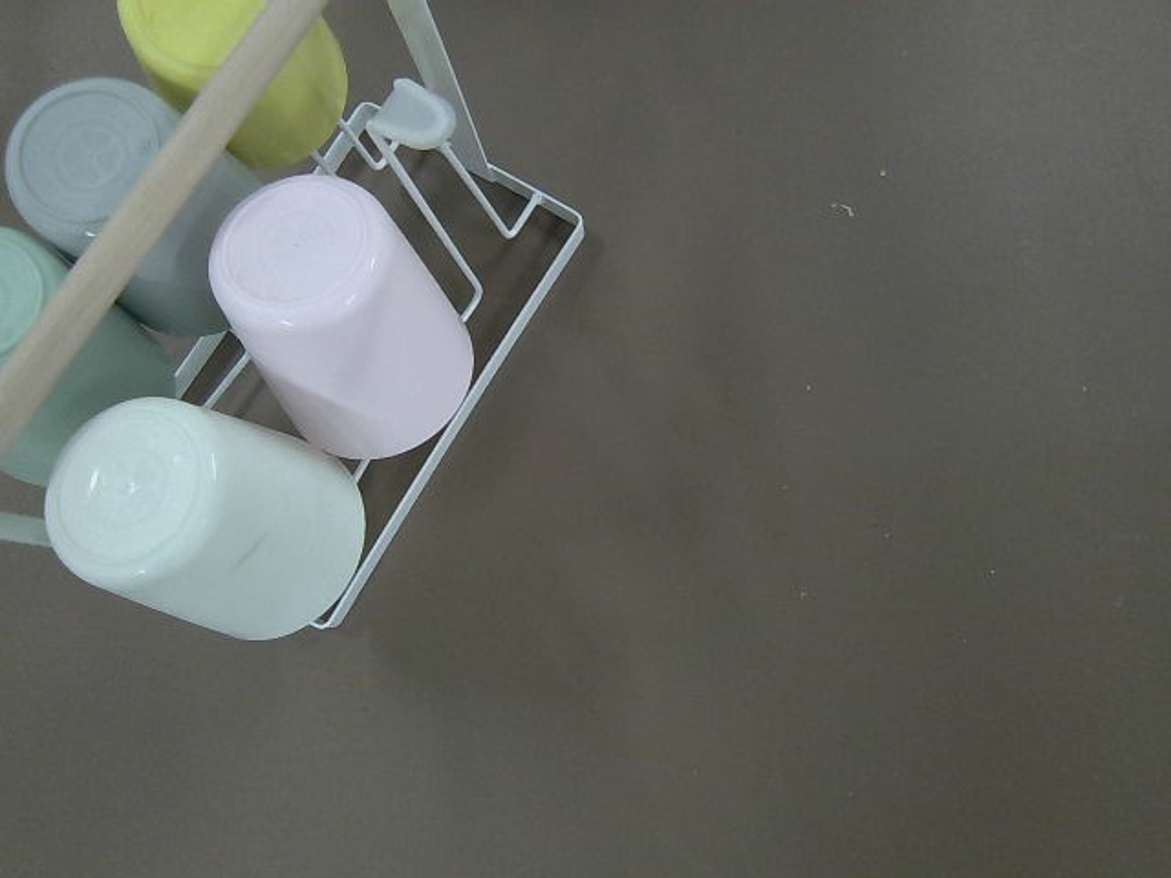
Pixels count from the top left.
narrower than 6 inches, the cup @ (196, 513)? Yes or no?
Yes
